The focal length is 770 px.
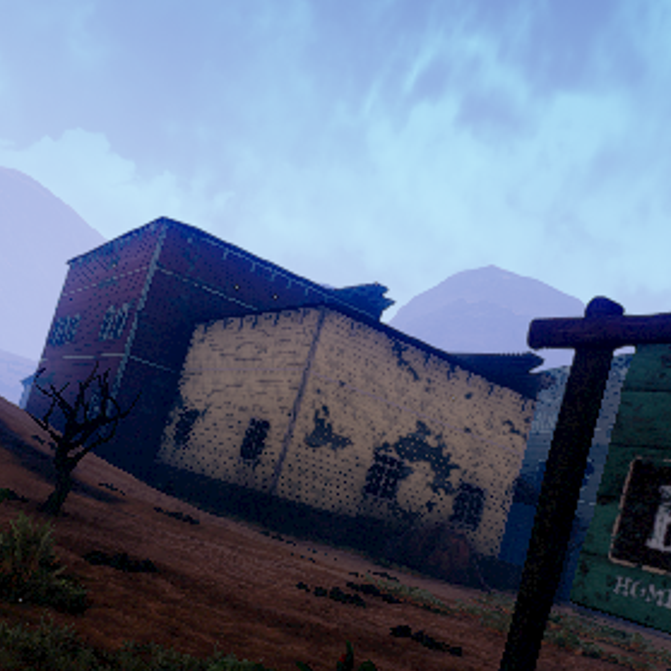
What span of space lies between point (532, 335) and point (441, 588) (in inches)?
611

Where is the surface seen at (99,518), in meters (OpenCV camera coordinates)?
(-3.32, 2.59, 10.44)

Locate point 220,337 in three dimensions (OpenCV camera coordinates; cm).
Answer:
(-455, 21, 3017)

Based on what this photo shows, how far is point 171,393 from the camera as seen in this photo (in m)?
33.5

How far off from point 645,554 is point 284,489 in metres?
20.9

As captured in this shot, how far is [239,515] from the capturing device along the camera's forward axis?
920 inches

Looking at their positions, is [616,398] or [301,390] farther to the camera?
[616,398]

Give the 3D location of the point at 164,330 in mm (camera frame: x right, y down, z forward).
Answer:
(-7458, -83, 33436)

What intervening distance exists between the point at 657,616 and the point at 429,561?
20.7 metres

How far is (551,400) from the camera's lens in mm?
46799

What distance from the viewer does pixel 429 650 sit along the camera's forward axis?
6.87 meters

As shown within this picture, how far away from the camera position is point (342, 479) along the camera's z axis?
24469 millimetres

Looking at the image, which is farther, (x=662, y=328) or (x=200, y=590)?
(x=200, y=590)

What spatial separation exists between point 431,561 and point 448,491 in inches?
182

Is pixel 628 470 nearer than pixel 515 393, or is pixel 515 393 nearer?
pixel 628 470

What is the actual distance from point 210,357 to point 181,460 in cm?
423

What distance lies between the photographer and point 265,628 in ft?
18.3

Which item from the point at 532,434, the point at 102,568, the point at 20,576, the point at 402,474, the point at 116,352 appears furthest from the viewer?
the point at 532,434

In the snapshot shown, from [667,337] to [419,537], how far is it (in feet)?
69.0

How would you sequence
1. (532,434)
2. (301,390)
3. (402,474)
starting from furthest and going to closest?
(532,434), (402,474), (301,390)

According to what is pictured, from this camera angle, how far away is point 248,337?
2807 centimetres

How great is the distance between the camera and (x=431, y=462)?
26.5 metres

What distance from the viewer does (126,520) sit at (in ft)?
37.0
